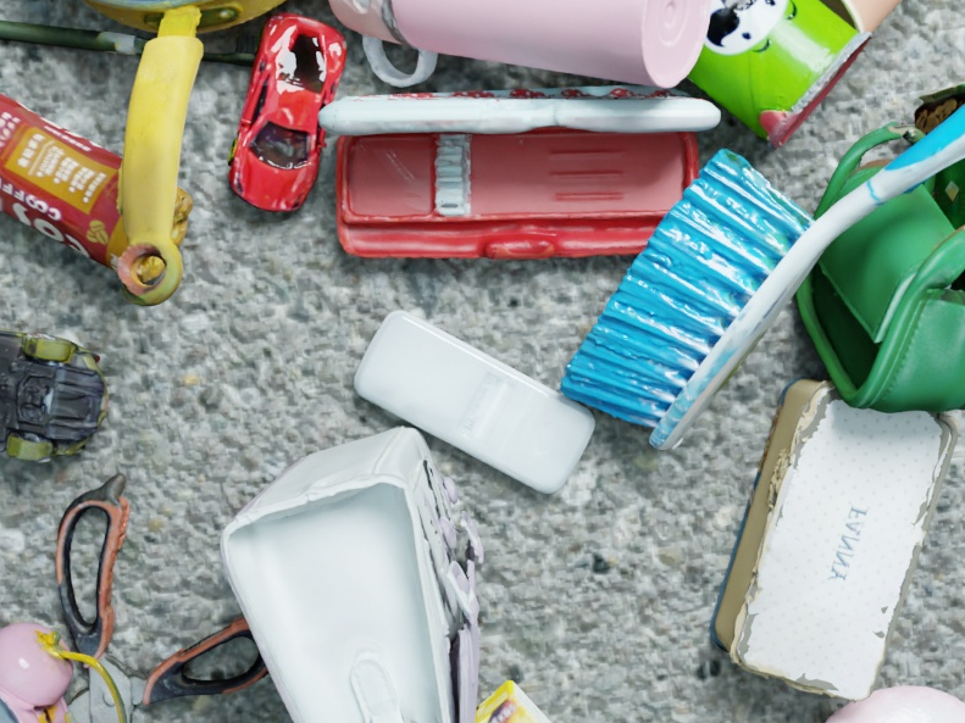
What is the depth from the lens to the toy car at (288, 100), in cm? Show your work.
Edge pixels: (310, 18), (261, 209)
Physical size parallel to the image plane ~ 10.8 cm
Size in the image = sqrt((310 - 261)**2 + (209 - 18)**2) = 197 px
Focal length ~ 1120 px
Distance from the camera = focal length * physical size / size in the image = 1120 * 10.8 / 197 = 61.4 cm
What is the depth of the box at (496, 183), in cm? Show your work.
Edge pixels: (321, 127), (721, 114)
Physical size parallel to the image plane ~ 21.0 cm
Size in the image = sqrt((721 - 321)**2 + (127 - 114)**2) = 400 px
Distance from the camera = focal length * physical size / size in the image = 1120 * 21.0 / 400 = 58.8 cm
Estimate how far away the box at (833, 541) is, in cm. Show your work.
Edge pixels: (871, 410), (782, 681)
Physical size parallel to the image plane ~ 15.9 cm
Size in the image = sqrt((871 - 782)**2 + (681 - 410)**2) = 285 px
Distance from the camera = focal length * physical size / size in the image = 1120 * 15.9 / 285 = 62.5 cm
